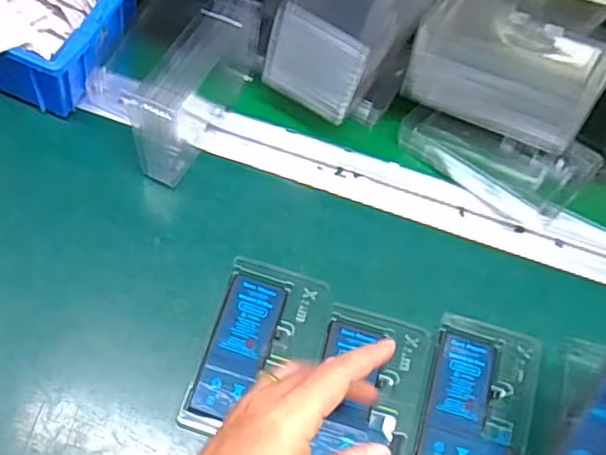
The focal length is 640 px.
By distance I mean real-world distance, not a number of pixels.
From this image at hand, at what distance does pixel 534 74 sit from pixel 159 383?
0.340 m

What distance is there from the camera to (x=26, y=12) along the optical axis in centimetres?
45.5

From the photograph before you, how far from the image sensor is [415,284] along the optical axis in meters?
0.475

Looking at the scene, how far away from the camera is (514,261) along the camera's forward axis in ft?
1.690

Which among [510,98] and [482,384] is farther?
[510,98]

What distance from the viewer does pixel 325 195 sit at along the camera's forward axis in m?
0.503

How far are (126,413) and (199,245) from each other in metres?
0.133

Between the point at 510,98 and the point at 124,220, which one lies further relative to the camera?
the point at 510,98

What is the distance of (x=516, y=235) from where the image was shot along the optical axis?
0.525m

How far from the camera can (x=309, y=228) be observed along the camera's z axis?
48.7cm

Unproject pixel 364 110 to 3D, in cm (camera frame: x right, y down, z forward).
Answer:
(4.4, -8.8, 53.6)

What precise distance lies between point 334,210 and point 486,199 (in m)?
0.119

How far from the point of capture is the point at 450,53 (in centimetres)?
51.7

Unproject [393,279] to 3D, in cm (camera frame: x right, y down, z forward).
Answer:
(6.2, 4.0, 47.4)

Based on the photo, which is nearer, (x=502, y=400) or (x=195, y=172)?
(x=502, y=400)

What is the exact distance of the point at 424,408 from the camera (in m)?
0.432

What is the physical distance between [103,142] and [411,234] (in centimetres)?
24.6

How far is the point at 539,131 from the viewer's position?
1.686 feet

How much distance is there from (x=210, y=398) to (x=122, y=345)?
2.82 inches

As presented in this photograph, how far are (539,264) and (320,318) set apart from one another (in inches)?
7.10

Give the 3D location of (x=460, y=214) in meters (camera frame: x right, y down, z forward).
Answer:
(0.116, -0.007, 0.527)
